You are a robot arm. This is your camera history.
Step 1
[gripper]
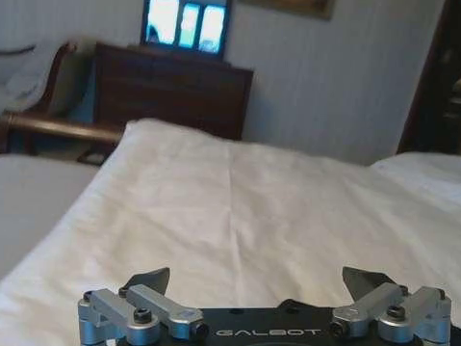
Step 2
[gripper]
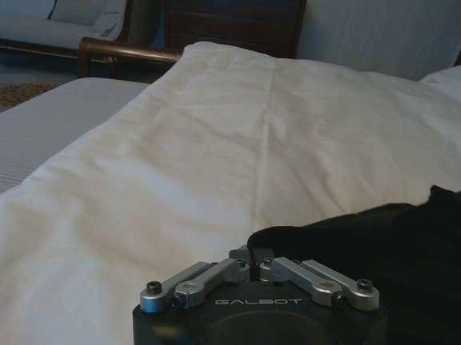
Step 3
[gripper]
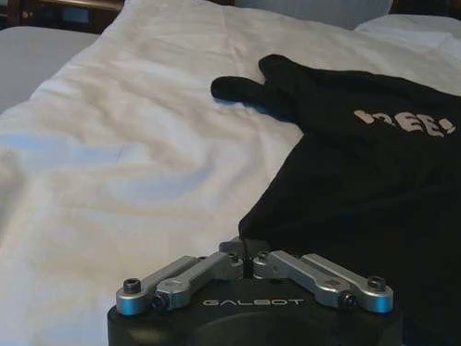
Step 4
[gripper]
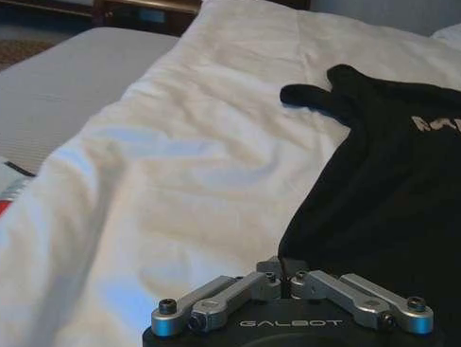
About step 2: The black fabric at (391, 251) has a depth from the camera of 0.28 m.
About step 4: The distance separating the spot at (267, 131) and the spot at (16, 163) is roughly 0.46 m.
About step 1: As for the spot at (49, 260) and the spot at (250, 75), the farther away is the spot at (250, 75).
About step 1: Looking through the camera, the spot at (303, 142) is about 3.56 m away.
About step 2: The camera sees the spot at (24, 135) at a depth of 0.83 m.
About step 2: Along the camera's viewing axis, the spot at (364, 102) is 0.81 m out.
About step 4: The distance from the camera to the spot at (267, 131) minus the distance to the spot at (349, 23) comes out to -0.89 m.
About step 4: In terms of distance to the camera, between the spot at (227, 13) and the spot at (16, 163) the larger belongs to the spot at (227, 13).
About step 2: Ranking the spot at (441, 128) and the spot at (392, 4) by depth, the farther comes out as the spot at (392, 4).
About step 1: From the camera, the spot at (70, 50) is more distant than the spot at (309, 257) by 1.87 m.
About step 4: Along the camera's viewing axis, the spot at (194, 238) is 0.32 m out.
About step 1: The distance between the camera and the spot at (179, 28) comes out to 3.19 m.
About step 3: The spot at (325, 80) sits 0.64 m from the camera.
